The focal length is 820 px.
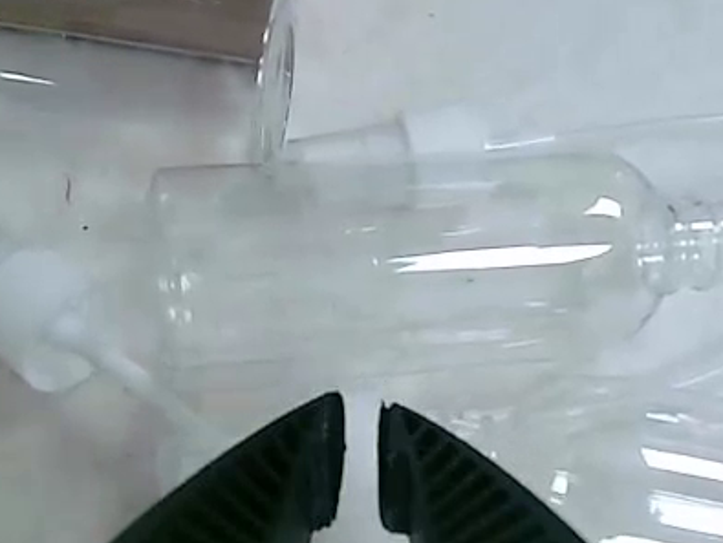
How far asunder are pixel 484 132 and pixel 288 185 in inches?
2.08

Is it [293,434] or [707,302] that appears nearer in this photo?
[293,434]

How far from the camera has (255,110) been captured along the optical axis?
21.0cm

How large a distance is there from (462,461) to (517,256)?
87 mm

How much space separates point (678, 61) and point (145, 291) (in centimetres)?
15.6

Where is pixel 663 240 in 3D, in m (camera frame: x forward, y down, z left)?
(0.200, -0.008, -0.074)

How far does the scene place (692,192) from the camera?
0.686 feet

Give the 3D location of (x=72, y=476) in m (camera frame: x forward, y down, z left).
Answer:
(0.167, 0.041, 0.058)

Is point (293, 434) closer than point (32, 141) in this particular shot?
Yes

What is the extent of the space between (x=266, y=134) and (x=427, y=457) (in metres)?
0.110

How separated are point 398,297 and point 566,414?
0.153 feet

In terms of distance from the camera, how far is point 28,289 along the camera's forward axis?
17.6cm

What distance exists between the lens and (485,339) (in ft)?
0.620

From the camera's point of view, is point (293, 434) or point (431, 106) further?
point (431, 106)

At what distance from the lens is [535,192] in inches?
8.09

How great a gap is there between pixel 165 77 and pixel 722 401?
0.155 m

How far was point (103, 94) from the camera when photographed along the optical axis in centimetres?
21.2

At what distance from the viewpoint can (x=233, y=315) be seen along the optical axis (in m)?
0.187

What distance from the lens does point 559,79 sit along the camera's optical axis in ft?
0.738

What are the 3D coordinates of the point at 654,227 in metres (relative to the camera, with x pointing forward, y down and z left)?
(0.202, -0.011, -0.072)

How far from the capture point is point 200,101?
21.1cm
